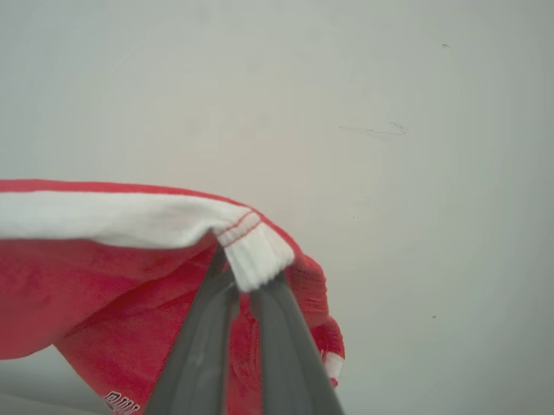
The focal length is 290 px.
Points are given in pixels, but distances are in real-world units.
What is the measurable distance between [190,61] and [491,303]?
0.59 m

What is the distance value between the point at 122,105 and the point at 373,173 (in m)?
0.39

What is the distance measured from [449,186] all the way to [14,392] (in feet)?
2.65

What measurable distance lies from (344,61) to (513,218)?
0.33m

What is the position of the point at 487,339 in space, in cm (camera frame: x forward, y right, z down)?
(47.6, 34.2, 21.5)

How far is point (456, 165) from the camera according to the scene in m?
0.41

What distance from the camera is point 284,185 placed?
434mm

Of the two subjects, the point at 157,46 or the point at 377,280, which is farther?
the point at 377,280

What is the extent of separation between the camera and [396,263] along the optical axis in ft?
1.49

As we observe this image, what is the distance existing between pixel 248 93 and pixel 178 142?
131 millimetres

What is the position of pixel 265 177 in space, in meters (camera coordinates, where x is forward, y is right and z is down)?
(0.433, -0.017, -0.045)

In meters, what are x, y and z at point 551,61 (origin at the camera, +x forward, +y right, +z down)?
(0.356, 0.341, -0.181)

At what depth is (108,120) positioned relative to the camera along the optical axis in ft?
1.39

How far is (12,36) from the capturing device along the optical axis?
0.40 metres

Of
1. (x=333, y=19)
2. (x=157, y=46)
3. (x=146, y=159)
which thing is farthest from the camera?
(x=146, y=159)

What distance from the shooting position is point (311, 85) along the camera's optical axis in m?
0.39

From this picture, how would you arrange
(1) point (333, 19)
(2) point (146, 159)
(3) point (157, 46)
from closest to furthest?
(1) point (333, 19), (3) point (157, 46), (2) point (146, 159)

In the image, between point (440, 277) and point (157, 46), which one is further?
point (440, 277)

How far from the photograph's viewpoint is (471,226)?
42.9 centimetres

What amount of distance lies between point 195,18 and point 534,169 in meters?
0.50

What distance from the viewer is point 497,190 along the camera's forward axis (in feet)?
1.35

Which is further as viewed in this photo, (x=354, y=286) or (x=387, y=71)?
(x=354, y=286)

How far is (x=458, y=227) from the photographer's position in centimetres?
43.1
